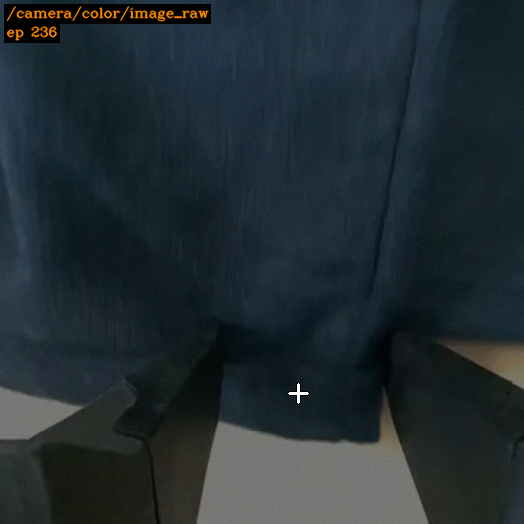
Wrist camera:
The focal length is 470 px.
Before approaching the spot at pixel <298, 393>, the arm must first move 0.2 cm left and 1.1 cm down.
